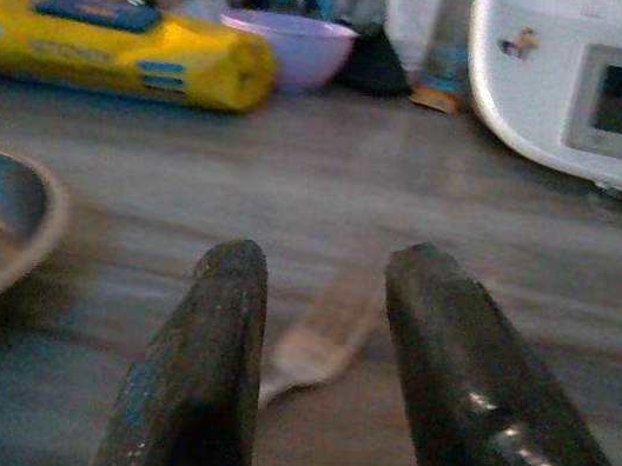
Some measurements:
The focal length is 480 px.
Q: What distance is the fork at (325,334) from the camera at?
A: 16.5 cm
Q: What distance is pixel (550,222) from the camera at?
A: 28.1 cm
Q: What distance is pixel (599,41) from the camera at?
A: 33.9 cm
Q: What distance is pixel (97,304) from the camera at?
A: 16.1 cm
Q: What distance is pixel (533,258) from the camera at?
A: 23.8 cm
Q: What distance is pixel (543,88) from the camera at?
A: 33.9 cm
